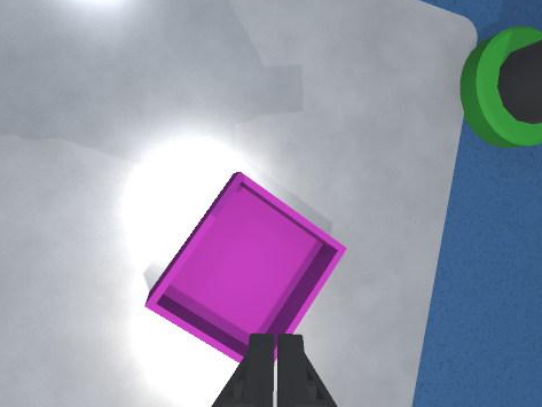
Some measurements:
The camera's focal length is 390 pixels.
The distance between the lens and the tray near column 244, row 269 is 25.7cm.
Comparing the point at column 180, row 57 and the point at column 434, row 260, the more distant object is the point at column 434, row 260.
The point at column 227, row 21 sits 25.0cm from the camera.
